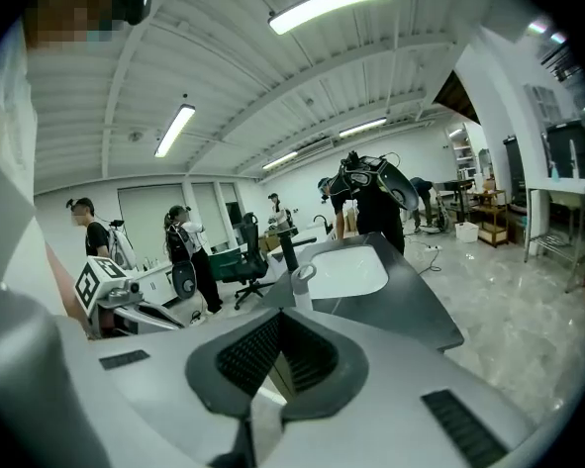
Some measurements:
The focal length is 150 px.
depth of the spot at (287, 167)
Report lengths in metres. Tell me briefly.

4.58 metres, roughly.

Depth reading at the spot at (231, 226)? Report lengths in metres. Tell me briefly.

4.15 metres, roughly.

How far away does the spot at (288, 184) sit from the point where this was shot? Report lengths in metres. Tell me briefly.

Close to 5.01 metres.

i need the depth for the spot at (353, 103)
Report lengths in metres. Tell me briefly.

I'd estimate 2.44 metres.

What's the depth to the table located at (403, 293)? Report lengths in metres. Tell me briefly.

Depth: 0.30 metres.

Need depth of the spot at (262, 204) from the camera. Report lengths in metres. Tell me briefly.

Its depth is about 5.21 metres.

If you stretched a string from the table located at (403, 293) straight to the spot at (287, 167), how long would it be? Report lengths in metres. Tell me briefly.

Just about 4.87 metres.

Work out how far the spot at (271, 96) is from the camera's viewpoint. Report lengths in metres. Tell me briefly.

About 1.74 metres.

